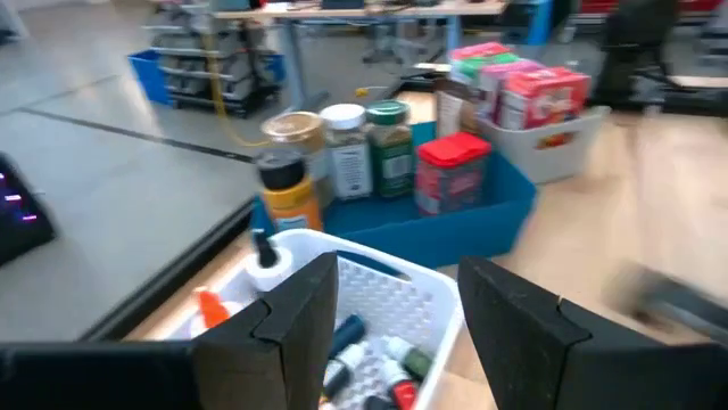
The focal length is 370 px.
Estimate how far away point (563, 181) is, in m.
0.44
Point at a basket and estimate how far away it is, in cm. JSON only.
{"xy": [403, 296], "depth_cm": 25.5}
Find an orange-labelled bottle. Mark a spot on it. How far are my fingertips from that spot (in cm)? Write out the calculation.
Where the fingertips would meet: at (401, 273), depth ≈ 11.0 cm
Orange-labelled bottle: at (289, 195), depth ≈ 32.2 cm
Ahead = object depth - fingertip depth = 32.2 - 11.0 = 21.2 cm
Right of the fingertips ≈ -7.8 cm
Down from the fingertips ≈ -3.1 cm
Distance = √(ahead² + right² + down²) = √(21.2² + (-7.8)² + (-3.1)²) = 22.8 cm
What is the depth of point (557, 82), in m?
0.37
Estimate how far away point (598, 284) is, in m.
0.32
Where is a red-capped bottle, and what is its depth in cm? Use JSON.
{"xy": [400, 386], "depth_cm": 24.1}
